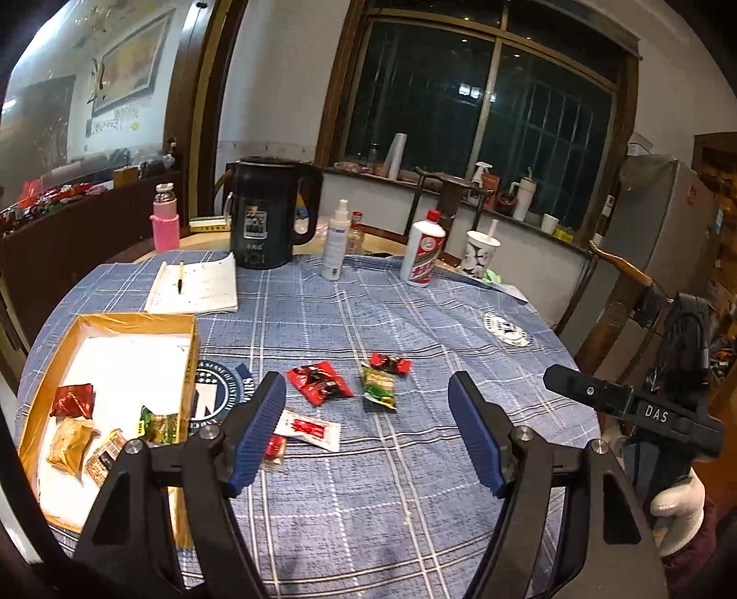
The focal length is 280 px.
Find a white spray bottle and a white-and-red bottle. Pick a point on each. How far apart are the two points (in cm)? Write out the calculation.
White spray bottle: at (336, 241), depth: about 56.4 cm
White-and-red bottle: at (423, 248), depth: about 61.6 cm
Difference across the image: about 18.8 cm
Depth difference = 61.6 - 56.4 = 5.2 cm
Distance = sqrt(difference across the image^2 + depth difference^2) = sqrt(18.8^2 + 5.2^2) = 19.5 cm
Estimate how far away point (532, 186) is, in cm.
132.2
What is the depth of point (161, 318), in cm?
33.5
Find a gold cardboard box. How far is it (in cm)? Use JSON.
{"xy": [182, 323], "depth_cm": 34.9}
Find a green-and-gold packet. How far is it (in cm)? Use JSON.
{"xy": [159, 426], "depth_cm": 21.3}
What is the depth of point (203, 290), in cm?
46.4
